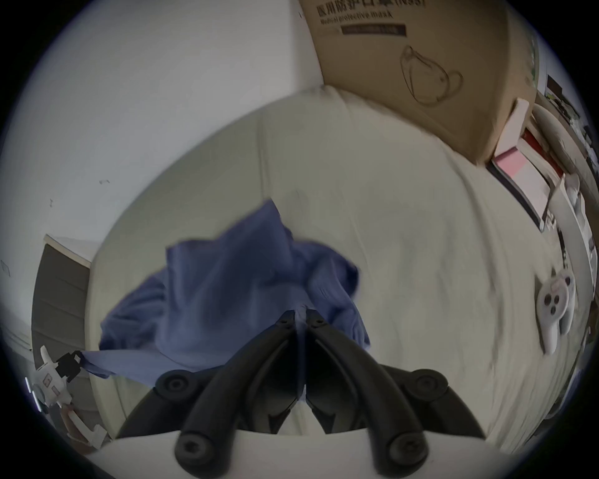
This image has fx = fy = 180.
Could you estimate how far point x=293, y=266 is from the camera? Approximately 178 millimetres.
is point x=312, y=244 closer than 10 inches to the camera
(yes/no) Yes.
